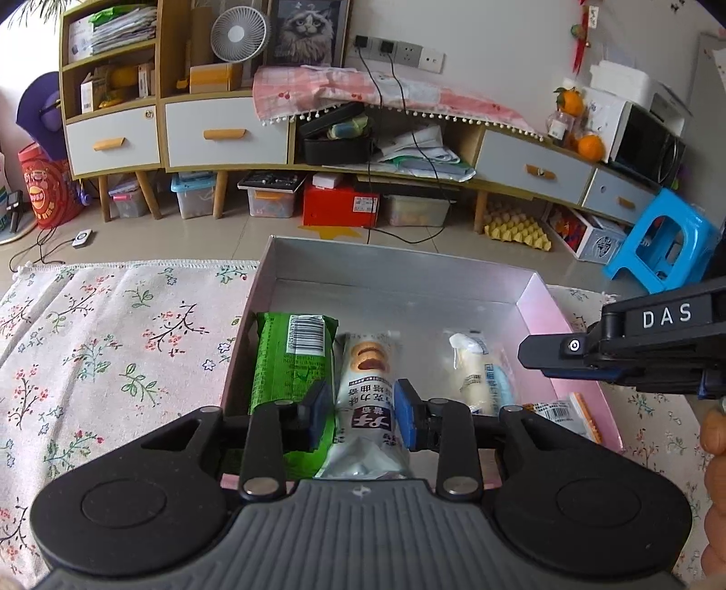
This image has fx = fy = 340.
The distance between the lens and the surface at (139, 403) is 7.2 in.
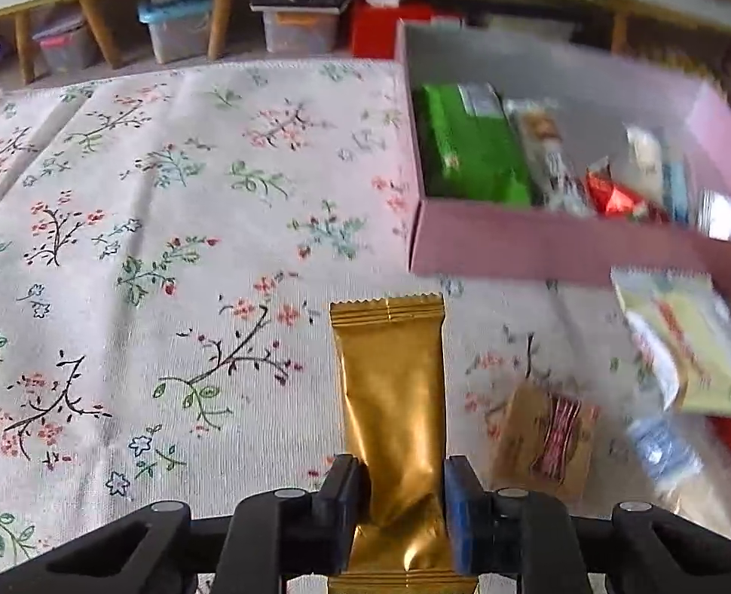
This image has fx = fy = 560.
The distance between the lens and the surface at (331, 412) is 8.4 in.
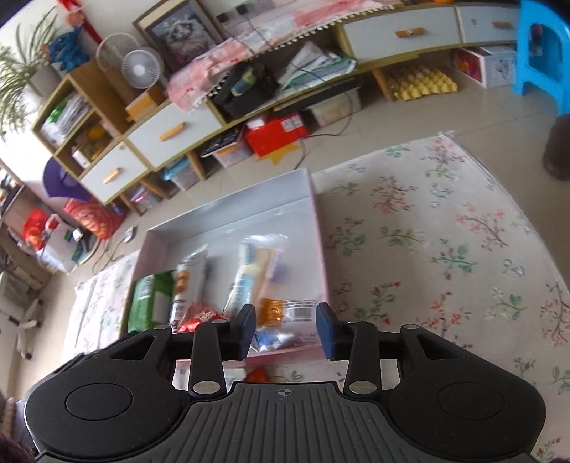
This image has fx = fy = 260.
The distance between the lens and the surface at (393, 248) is 9.2 in.
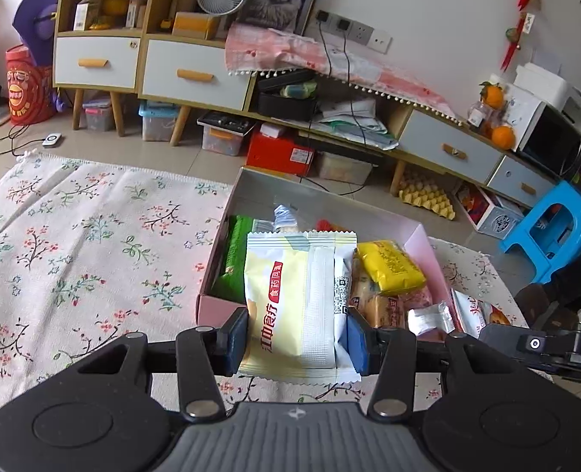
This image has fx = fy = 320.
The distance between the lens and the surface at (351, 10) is 38.2 in.
